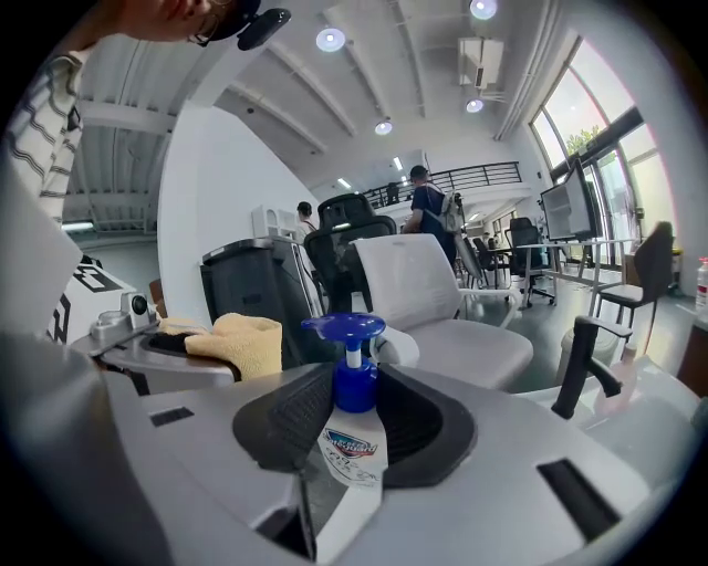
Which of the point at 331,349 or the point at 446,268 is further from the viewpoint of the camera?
the point at 331,349

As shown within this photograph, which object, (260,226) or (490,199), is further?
(490,199)

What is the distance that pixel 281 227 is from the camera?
2393 millimetres

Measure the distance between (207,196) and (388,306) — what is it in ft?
7.78

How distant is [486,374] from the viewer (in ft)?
1.12

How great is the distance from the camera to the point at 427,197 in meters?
1.28

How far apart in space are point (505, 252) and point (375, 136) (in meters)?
5.57

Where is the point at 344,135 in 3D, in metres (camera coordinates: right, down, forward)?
(-0.363, -5.250, 4.844)

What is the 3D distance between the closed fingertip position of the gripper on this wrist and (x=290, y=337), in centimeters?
93.3

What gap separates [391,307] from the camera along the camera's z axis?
65.4 cm

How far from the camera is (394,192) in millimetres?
5399

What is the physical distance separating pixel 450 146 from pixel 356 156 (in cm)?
329.0

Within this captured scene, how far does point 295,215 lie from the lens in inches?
106.83

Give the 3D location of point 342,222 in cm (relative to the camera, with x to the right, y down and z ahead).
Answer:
(-6.1, -29.4, 80.2)

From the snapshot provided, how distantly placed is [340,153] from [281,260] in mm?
6257

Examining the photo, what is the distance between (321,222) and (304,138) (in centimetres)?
631.5

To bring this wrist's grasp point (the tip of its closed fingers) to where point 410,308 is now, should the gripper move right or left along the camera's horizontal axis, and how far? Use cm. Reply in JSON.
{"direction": "right", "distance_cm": 25.3}

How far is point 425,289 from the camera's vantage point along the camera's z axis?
0.73m

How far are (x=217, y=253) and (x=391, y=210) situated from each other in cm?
546.9

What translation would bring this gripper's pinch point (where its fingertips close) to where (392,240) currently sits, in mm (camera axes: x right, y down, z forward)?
(185, -251, 667)

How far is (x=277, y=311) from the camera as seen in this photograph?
878 millimetres

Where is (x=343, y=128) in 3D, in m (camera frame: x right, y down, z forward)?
(-0.391, -5.329, 4.596)

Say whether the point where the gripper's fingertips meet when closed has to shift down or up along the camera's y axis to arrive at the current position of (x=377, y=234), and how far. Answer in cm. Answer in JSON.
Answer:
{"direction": "up", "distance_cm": 29.0}

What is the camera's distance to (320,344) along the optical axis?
118.2cm

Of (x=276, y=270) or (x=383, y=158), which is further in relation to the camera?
(x=383, y=158)

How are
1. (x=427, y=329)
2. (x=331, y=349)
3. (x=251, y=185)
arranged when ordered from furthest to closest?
(x=251, y=185) → (x=331, y=349) → (x=427, y=329)

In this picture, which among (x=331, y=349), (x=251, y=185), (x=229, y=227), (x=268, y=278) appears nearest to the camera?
(x=268, y=278)
